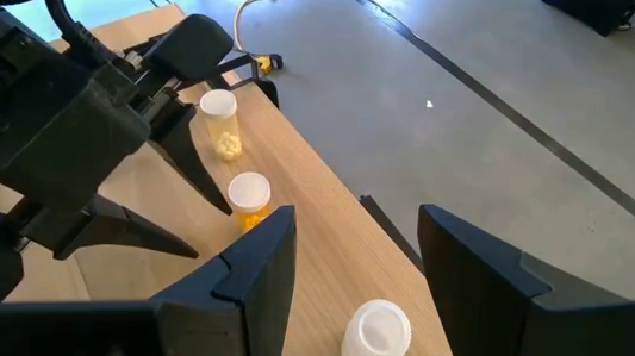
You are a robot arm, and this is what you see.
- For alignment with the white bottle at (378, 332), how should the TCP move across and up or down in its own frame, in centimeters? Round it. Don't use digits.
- two centimetres to the right and ten centimetres down
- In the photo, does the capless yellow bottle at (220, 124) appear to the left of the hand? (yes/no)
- yes
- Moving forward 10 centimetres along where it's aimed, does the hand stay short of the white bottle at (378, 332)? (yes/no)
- no
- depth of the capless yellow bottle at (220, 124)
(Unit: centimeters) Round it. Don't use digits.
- twenty-nine centimetres
